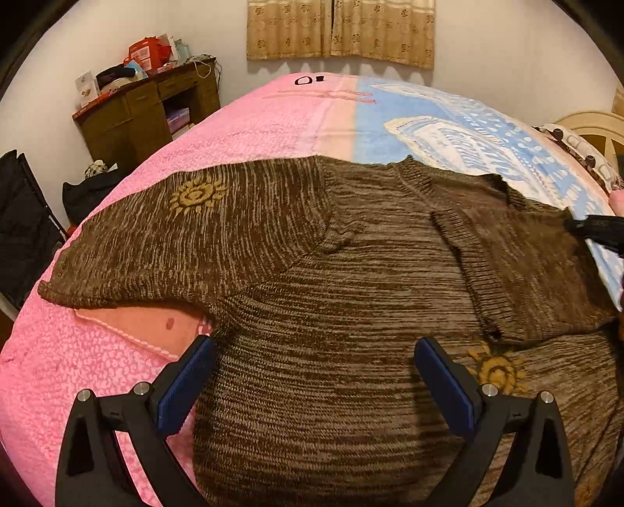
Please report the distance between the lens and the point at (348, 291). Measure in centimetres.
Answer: 13.7cm
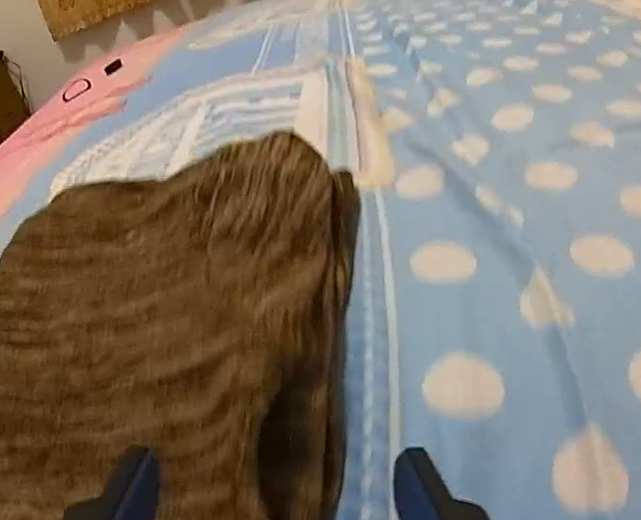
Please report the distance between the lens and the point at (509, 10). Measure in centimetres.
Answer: 53.7cm
